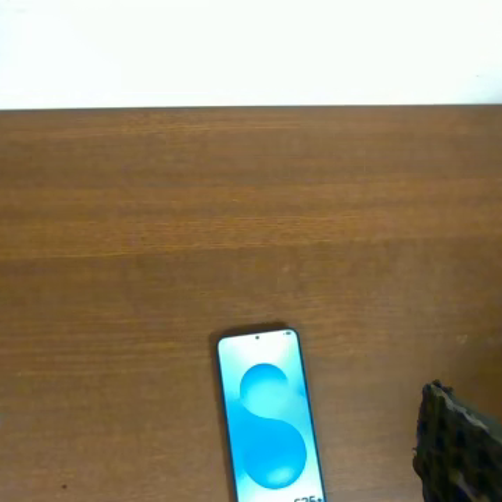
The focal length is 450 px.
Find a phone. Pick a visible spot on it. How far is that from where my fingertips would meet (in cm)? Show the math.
Where the fingertips would meet: at (207, 412), depth ≈ 9.5 cm
Phone: at (276, 472), depth ≈ 38.2 cm
Forward = object depth − fingertip depth = 38.2 − 9.5 = 28.7 cm
Right of the fingertips ≈ 5.6 cm
Down from the fingertips ≈ 15.3 cm
Distance = √(forward² + right² + down²) = √(28.7² + 5.6² + 15.3²) = 33.0 cm
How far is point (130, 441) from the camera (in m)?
0.382
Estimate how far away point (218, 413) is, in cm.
39.5
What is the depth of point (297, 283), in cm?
43.1
